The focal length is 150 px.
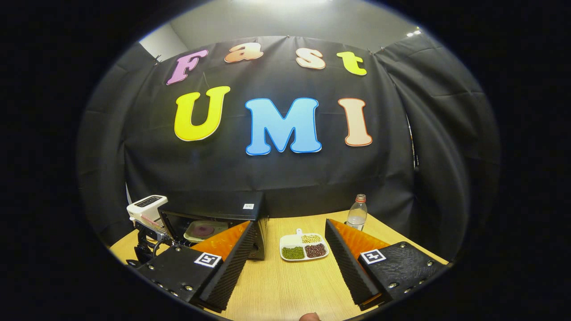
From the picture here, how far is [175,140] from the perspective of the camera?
0.576m

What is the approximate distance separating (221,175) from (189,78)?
0.708 metres

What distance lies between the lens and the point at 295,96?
62.8cm

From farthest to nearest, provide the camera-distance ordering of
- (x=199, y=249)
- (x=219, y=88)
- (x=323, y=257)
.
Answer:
(x=219, y=88) > (x=323, y=257) > (x=199, y=249)

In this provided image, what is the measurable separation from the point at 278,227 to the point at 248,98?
685 mm

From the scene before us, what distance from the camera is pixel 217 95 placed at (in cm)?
58.5

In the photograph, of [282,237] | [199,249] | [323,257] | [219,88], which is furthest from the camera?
[219,88]

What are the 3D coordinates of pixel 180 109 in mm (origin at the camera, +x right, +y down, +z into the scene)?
(-578, -337, 565)

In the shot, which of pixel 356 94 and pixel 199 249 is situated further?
pixel 356 94

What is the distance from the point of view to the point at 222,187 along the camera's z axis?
0.621 metres

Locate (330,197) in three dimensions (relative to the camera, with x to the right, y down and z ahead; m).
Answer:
(0.217, 0.191, 0.677)

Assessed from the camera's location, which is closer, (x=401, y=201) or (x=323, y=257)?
(x=323, y=257)

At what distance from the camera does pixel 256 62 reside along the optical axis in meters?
0.601

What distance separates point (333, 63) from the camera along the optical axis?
653mm

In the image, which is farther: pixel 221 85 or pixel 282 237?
pixel 221 85

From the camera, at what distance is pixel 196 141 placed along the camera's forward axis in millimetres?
593

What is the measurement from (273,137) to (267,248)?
508mm

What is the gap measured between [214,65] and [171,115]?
42.0 centimetres

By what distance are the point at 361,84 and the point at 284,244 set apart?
102.2 centimetres

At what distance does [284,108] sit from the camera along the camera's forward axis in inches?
24.55

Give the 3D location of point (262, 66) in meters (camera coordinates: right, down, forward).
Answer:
(-0.131, -0.605, 0.605)

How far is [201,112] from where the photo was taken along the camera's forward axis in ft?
1.920

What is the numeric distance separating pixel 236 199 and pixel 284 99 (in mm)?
543
